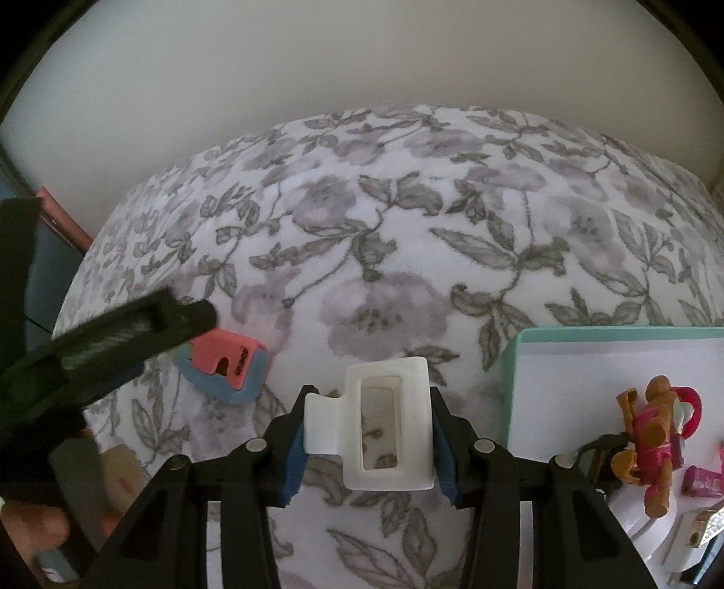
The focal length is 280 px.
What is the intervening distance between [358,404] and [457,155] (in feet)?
0.739

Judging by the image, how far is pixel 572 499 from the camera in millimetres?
49

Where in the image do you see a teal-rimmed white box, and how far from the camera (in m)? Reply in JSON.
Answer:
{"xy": [512, 363], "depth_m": 0.108}

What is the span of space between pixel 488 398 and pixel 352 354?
78 mm

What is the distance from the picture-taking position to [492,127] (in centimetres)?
22.3

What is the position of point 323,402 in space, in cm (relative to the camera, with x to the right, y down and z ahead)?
(-1.7, 3.2, 10.4)

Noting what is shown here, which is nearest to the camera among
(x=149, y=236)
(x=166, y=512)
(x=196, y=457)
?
(x=166, y=512)

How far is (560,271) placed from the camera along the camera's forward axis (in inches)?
5.75

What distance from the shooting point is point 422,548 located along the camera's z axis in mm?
104

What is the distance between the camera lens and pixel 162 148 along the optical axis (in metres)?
0.400

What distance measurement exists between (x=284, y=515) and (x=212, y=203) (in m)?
0.322

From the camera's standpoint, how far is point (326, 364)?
158 millimetres

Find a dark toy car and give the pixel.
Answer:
[597,458]

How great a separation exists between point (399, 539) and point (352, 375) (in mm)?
92

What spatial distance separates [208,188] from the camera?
0.976 ft

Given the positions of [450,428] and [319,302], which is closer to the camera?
[450,428]

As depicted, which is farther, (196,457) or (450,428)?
(196,457)

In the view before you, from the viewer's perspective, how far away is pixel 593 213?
152 mm

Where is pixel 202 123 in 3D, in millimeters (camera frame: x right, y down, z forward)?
(-307, -362, 352)
